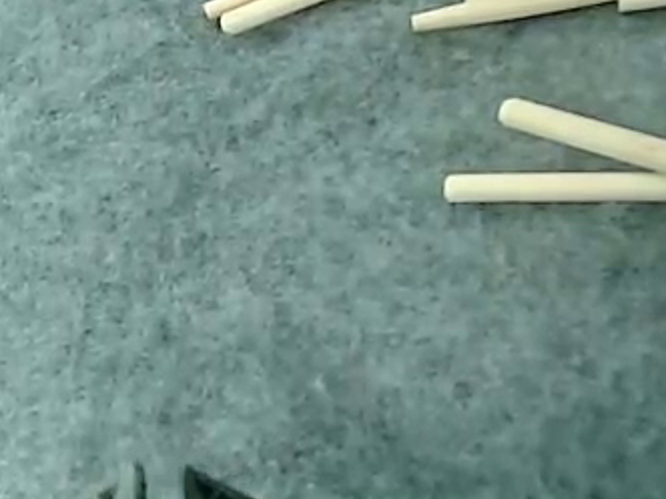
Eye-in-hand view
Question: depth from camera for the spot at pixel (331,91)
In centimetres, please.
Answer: Somewhere near 20.3 centimetres.

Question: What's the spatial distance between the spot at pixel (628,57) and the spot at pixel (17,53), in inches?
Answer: About 5.7 inches.

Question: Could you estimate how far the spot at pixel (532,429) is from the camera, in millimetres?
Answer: Its depth is about 159 millimetres.

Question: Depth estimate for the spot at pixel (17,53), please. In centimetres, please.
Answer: It's 23.0 centimetres away.

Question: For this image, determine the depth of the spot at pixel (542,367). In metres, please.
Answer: I'd estimate 0.164 metres.

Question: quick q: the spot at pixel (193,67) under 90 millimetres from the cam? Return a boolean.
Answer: False

